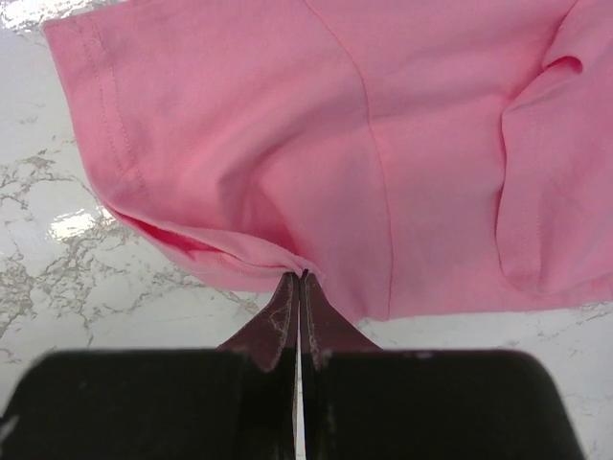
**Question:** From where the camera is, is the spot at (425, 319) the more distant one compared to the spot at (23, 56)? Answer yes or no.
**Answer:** yes

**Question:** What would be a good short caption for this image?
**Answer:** A black gripper pinches the edge of pink fabric on a marble-look surface.

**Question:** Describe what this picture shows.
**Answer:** A dark two-fingered gripper is at the edge of a piece of pink cloth, possibly a garment, spread over a shiny white marbled surface.

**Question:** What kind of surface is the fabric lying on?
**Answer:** The fabric is lying on a white, marble-patterned surface with grey veins.

